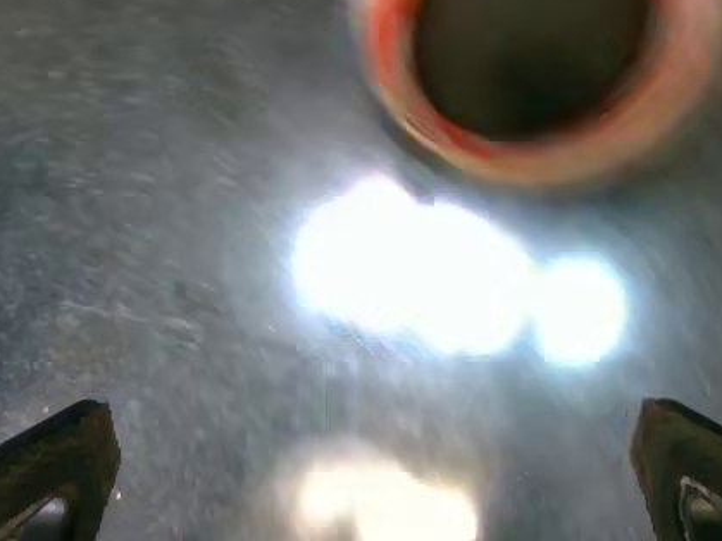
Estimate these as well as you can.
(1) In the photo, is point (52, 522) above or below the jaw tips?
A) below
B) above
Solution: A) below
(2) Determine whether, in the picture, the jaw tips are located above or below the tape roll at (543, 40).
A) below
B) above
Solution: A) below
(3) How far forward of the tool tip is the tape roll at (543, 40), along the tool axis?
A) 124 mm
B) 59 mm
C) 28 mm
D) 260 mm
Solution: A) 124 mm
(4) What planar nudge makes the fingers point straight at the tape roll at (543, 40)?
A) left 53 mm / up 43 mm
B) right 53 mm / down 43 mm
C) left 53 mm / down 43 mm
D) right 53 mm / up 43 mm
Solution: D) right 53 mm / up 43 mm
